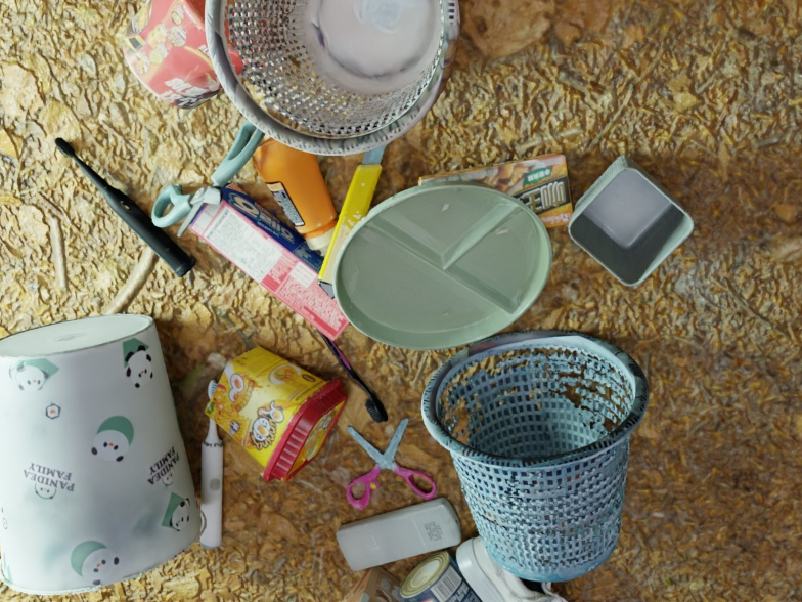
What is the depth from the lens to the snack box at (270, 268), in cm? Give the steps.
Edges: (198, 209), (348, 324)
Actual span across the line of sight ≈ 21.1 cm
Span in the image = √((348 − 198)² + (324 − 209)²) = 189 px
Focal length ≈ 940 px
Depth = focal length × actual span / span in the image = 940 × 21.1 / 189 = 104.9 cm
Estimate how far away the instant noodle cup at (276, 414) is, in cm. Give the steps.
Edges: (234, 358), (317, 453)
Actual span across the line of sight ≈ 14.4 cm
Span in the image = √((317 − 234)² + (453 − 358)²) = 126 px
Depth = focal length × actual span / span in the image = 940 × 14.4 / 126 = 107.4 cm
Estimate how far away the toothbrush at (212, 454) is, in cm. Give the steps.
Edges: (214, 380), (210, 548)
Actual span across the line of sight ≈ 20.5 cm
Span in the image = √((214 − 210)² + (548 − 380)²) = 168 px
Depth = focal length × actual span / span in the image = 940 × 20.5 / 168 = 114.7 cm
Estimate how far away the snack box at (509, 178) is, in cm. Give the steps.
Edges: (418, 184), (565, 159)
Actual span across the line of sight ≈ 15.7 cm
Span in the image = √((565 − 418)² + (184 − 159)²) = 149 px
Depth = focal length × actual span / span in the image = 940 × 15.7 / 149 = 99.0 cm
